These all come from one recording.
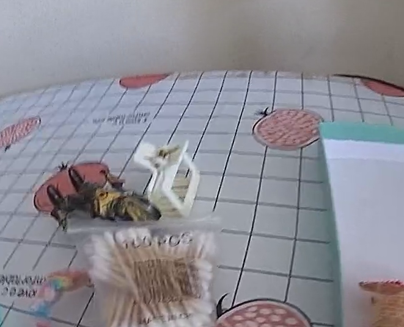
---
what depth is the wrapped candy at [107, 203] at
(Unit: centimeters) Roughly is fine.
Its depth is about 24 centimeters.
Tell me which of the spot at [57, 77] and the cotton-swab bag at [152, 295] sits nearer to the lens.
Should be the cotton-swab bag at [152, 295].
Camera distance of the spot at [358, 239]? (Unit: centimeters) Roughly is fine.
The depth is 22 centimeters.
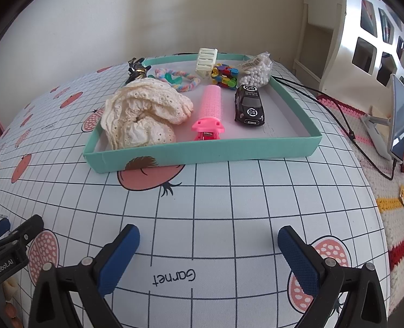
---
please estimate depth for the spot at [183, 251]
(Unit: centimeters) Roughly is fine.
I'd say 10 centimeters.
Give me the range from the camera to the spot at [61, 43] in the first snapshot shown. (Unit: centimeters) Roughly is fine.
Close to 54 centimeters.
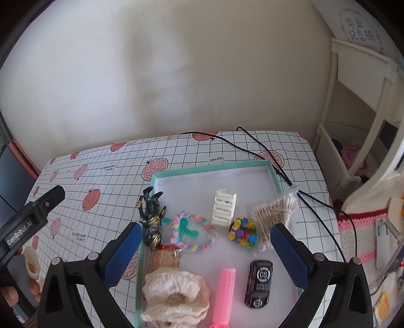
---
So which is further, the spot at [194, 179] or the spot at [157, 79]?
The spot at [157, 79] is more distant.
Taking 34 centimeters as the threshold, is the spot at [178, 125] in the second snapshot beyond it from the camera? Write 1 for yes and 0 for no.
0
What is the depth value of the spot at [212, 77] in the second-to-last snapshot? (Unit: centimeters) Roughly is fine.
I'd estimate 23 centimeters.
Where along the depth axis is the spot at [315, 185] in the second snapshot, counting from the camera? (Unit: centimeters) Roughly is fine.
13 centimeters or so.
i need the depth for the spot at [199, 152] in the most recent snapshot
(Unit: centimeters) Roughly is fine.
Around 36 centimeters.
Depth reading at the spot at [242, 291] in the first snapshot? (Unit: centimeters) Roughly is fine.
Its depth is about 20 centimeters.
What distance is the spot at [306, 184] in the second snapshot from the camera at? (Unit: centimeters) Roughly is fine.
13 centimeters from the camera.
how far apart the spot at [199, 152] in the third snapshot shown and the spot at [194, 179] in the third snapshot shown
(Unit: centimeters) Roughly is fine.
They're about 8 centimeters apart.
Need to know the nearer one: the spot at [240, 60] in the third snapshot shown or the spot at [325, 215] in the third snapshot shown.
The spot at [325, 215] in the third snapshot shown.
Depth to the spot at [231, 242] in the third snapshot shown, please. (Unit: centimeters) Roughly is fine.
Around 22 centimeters.
